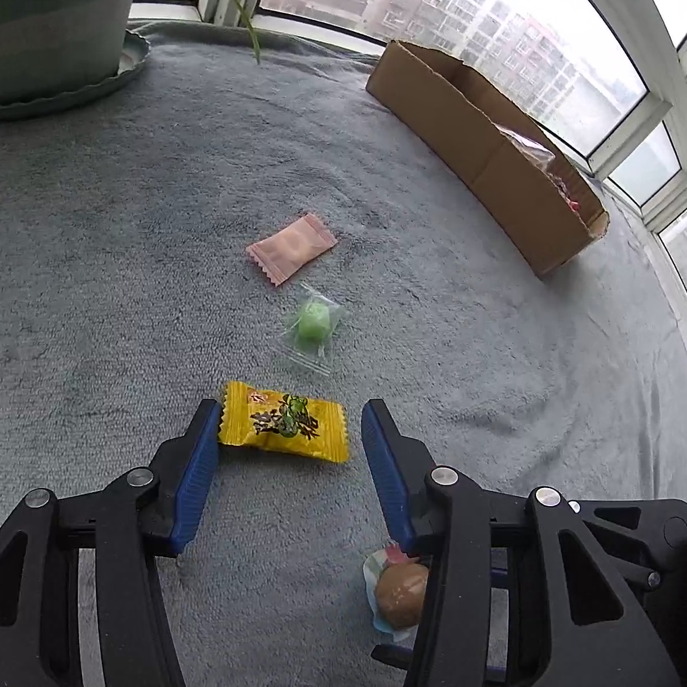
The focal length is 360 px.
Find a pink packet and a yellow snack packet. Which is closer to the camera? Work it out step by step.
Pink packet: pixel (306, 239), depth ≈ 17.3 cm
Yellow snack packet: pixel (273, 421), depth ≈ 12.1 cm
Depths: 12.1 < 17.3
Closer: yellow snack packet
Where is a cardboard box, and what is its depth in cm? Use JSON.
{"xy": [449, 104], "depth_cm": 24.3}
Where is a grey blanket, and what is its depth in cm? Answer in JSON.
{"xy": [30, 339], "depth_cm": 11.2}
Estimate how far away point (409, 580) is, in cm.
10.3
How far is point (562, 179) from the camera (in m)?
0.311
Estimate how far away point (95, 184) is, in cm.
15.3
